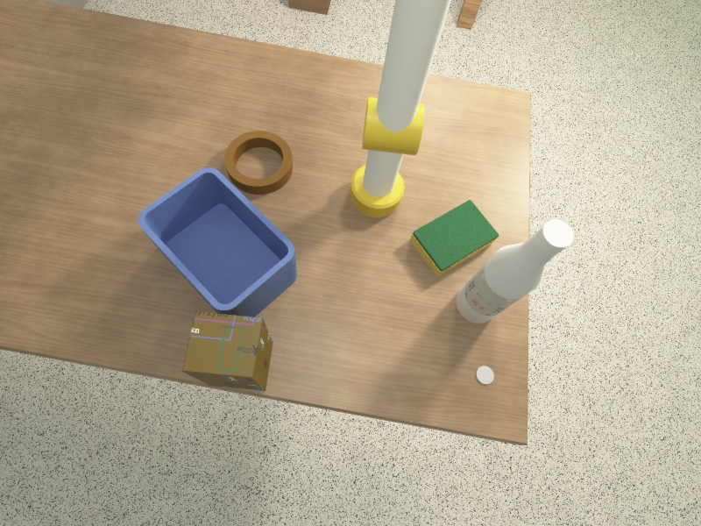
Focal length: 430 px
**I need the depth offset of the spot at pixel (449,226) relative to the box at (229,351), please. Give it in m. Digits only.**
0.190

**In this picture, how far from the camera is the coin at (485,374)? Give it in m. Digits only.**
0.590

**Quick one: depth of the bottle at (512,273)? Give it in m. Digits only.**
0.477

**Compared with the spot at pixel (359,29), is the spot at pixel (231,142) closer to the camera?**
yes

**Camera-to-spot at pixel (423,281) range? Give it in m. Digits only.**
0.637

